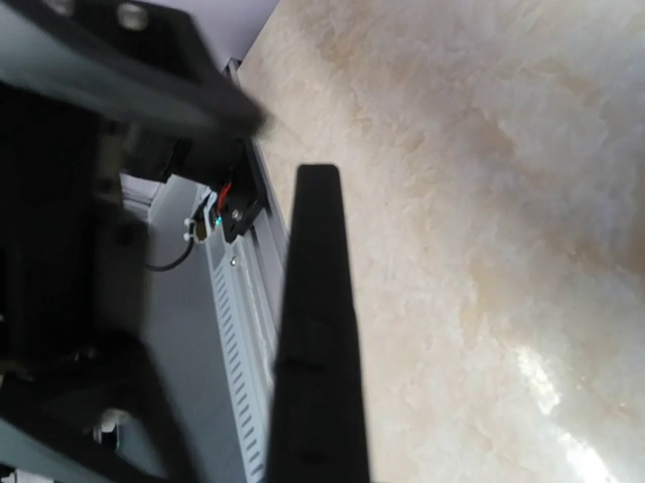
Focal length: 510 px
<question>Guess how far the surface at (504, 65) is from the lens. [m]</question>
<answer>0.291 m</answer>
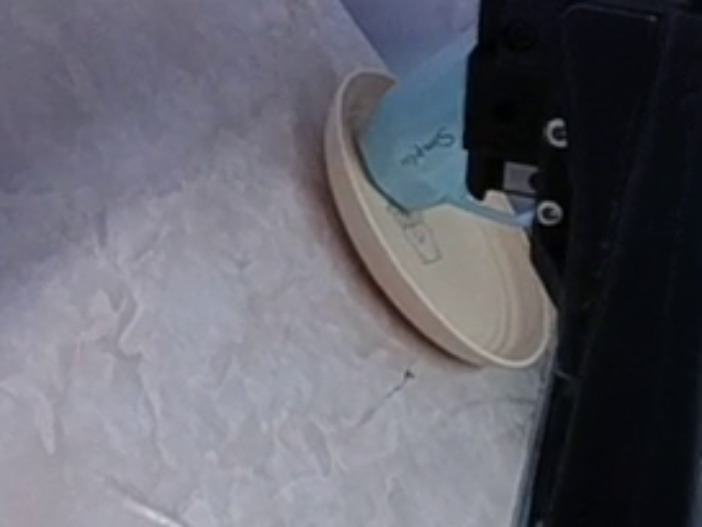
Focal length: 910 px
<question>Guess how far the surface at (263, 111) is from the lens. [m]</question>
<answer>0.476 m</answer>
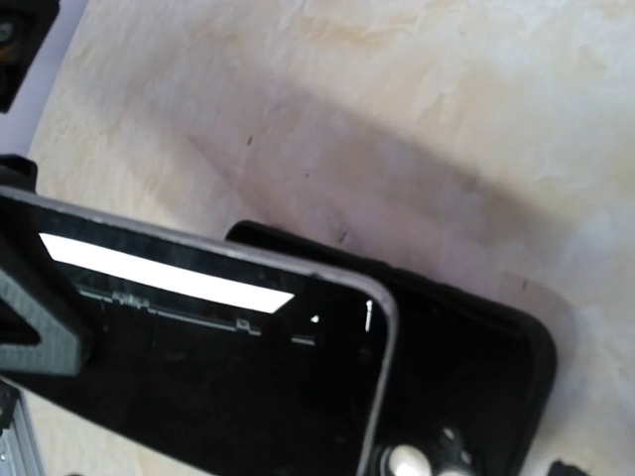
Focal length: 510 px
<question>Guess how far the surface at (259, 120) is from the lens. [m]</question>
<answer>0.246 m</answer>
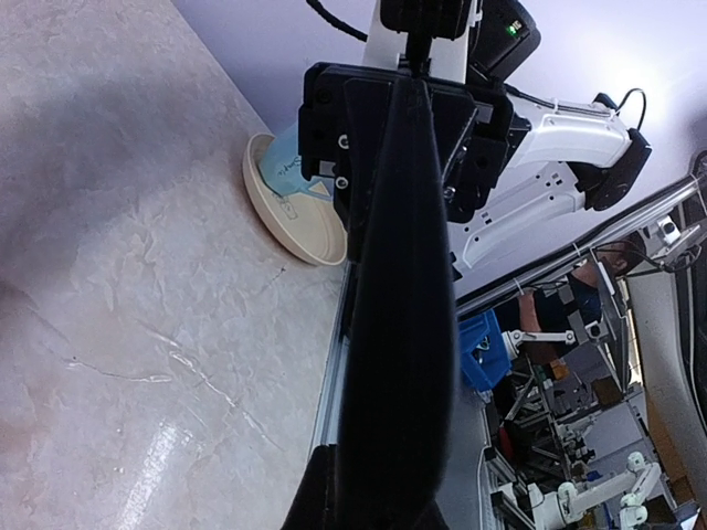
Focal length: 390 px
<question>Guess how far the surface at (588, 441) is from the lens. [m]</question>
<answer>2.947 m</answer>
